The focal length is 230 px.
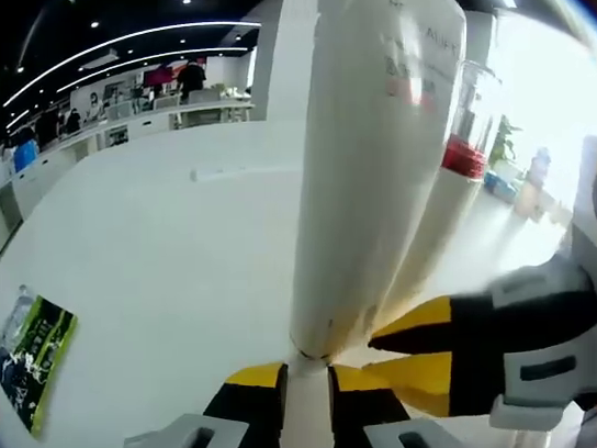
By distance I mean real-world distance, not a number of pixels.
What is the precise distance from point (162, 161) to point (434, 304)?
0.50 metres

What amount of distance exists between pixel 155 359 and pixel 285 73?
2.65 m

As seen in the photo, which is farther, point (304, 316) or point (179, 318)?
point (179, 318)

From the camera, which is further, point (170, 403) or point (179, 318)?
point (179, 318)

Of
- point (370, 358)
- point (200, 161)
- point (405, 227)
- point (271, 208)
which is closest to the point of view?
point (405, 227)

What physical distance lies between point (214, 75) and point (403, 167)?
5051mm

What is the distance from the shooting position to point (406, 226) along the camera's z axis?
0.204 feet

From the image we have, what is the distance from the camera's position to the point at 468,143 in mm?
70

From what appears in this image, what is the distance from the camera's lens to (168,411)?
81mm

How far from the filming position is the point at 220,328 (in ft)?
0.44

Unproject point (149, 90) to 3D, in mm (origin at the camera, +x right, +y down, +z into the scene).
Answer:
(-2454, -2321, 2794)

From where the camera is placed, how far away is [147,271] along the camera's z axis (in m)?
0.17

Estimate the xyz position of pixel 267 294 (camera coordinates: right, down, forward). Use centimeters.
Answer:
(-2.3, 5.2, 16.4)

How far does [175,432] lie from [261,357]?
8.6cm

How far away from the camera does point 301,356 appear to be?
99 millimetres

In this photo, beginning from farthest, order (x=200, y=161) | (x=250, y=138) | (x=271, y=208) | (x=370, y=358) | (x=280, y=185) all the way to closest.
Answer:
1. (x=250, y=138)
2. (x=200, y=161)
3. (x=280, y=185)
4. (x=271, y=208)
5. (x=370, y=358)

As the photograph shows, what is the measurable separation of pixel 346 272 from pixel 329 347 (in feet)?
0.15

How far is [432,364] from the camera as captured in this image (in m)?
0.07

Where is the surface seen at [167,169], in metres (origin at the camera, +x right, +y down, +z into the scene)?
(-0.238, -0.106, 0.368)

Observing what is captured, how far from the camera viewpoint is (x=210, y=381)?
103 mm

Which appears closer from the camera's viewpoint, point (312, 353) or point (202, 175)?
point (312, 353)

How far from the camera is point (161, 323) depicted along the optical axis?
13.0 centimetres

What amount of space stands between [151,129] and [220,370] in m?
2.17
